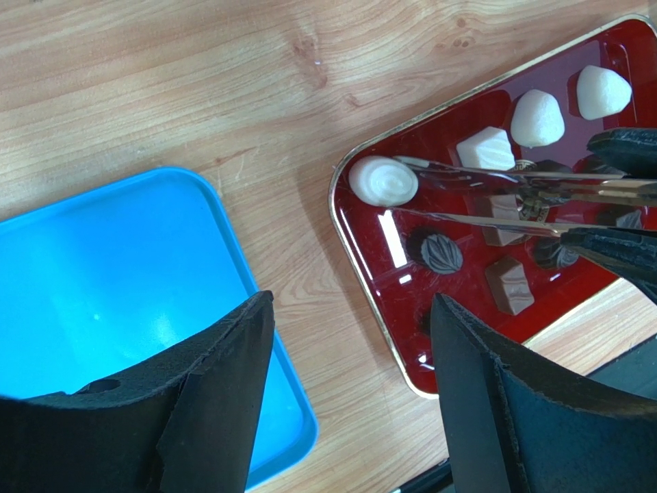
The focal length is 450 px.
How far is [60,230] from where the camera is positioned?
208 millimetres

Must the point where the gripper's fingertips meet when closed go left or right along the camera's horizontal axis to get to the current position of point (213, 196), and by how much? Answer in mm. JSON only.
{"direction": "left", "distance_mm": 62}

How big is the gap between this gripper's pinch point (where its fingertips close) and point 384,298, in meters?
0.122

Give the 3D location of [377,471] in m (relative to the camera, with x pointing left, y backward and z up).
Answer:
(-0.034, -0.300, -0.154)

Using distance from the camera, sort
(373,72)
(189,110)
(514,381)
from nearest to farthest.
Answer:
(514,381)
(189,110)
(373,72)

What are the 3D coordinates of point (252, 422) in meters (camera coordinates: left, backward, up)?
(0.020, -0.119, -0.047)

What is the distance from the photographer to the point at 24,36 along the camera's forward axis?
189mm

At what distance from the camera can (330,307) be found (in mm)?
261

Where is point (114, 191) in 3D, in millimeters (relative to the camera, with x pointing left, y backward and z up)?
(98, -210, 25)

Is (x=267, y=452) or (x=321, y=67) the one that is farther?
(x=267, y=452)

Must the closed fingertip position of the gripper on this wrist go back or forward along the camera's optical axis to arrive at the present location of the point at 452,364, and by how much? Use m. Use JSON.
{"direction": "back", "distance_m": 0.034}

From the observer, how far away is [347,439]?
0.286 metres

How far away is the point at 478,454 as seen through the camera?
0.297ft

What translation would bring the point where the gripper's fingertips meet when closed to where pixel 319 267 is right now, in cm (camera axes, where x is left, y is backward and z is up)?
(1.2, -10.4, 0.9)

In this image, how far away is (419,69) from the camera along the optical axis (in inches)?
9.59

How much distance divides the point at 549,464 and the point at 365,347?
21.9cm

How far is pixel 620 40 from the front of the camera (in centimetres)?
27.3

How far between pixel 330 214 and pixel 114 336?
0.123 metres

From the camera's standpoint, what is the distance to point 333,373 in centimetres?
27.2

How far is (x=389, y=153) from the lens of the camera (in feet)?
0.810

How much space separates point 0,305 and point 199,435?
0.180 m

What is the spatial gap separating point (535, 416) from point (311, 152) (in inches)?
7.60

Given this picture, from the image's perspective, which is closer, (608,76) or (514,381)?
(514,381)

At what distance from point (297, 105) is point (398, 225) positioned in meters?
0.088

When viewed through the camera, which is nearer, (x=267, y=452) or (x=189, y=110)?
(x=189, y=110)

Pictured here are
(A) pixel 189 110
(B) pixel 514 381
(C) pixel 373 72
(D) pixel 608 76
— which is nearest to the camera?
(B) pixel 514 381

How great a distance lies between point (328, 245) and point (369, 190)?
39 millimetres
